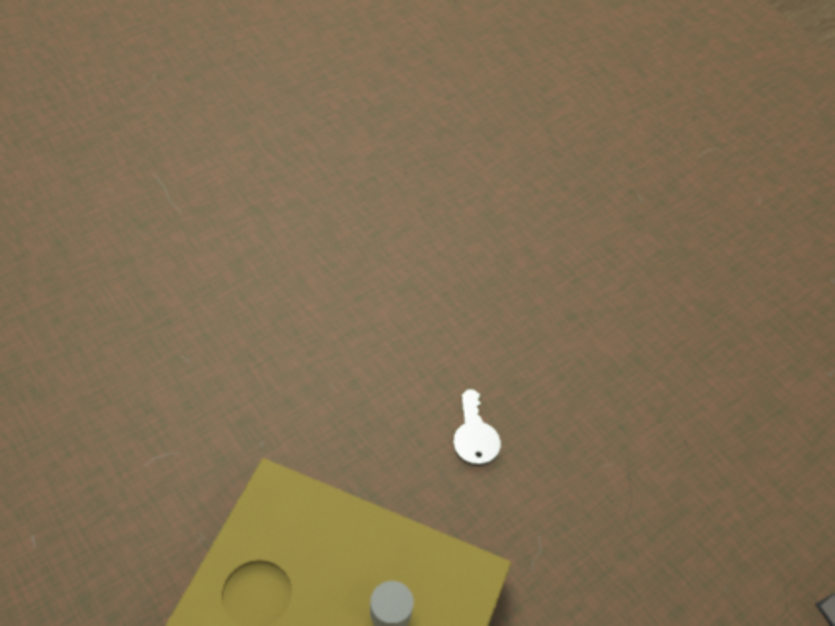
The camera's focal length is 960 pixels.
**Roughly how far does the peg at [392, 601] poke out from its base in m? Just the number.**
0.012

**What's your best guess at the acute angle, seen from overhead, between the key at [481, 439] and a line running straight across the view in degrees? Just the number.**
77

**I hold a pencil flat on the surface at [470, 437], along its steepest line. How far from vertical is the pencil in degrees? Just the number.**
90

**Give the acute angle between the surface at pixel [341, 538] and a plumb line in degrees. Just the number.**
90

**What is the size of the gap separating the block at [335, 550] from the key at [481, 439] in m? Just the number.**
0.046

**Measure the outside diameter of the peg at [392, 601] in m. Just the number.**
0.017

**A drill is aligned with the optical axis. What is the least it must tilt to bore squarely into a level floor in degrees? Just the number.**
36

